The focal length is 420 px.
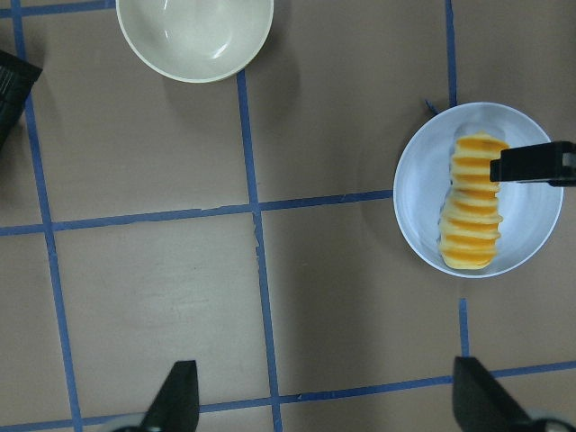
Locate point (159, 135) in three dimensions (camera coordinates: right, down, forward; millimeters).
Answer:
(-151, -91, 475)

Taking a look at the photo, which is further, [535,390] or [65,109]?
[535,390]

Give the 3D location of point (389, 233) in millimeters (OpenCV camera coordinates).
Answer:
(117, 22, 500)

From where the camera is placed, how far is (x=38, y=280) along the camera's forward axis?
48.5cm

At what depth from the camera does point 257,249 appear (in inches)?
19.43

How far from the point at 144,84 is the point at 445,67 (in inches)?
13.58

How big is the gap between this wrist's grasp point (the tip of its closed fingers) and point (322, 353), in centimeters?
36.8

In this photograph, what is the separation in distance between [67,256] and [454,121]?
0.474m

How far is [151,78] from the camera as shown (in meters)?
0.468

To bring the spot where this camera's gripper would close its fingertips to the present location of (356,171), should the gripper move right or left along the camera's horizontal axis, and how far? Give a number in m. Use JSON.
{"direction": "right", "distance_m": 0.065}

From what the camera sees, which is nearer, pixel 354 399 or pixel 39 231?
pixel 39 231

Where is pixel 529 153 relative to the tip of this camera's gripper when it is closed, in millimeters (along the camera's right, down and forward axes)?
(191, -111, 194)

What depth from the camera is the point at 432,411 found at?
1.724ft

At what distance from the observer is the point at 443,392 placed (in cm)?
52.4

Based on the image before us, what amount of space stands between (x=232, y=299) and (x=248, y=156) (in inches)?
6.74

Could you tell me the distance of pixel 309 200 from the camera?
0.491 m

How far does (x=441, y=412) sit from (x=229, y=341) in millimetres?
283

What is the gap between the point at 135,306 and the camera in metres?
0.493

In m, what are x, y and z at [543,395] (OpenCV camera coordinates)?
(0.322, 0.232, 0.531)

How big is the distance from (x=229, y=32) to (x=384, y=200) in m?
0.261

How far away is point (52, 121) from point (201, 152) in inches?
6.63

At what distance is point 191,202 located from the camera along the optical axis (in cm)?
48.4

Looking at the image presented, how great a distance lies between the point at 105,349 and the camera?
497 millimetres

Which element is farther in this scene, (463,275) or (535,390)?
(535,390)

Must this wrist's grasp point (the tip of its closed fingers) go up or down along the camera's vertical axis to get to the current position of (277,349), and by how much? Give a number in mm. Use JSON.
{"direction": "down", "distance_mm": 105}
